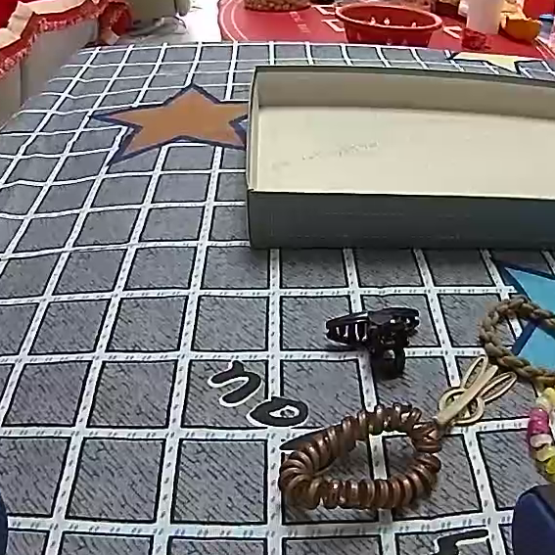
In the comparison between the brown coil seen at <300, 481> and the tray, the closer to the camera is the brown coil.
Along the camera's viewing axis, the black hair clip seen at <383, 335> is 26 centimeters out.
Measured end to end, the brown coil seen at <300, 481> is approximately 6 centimeters.
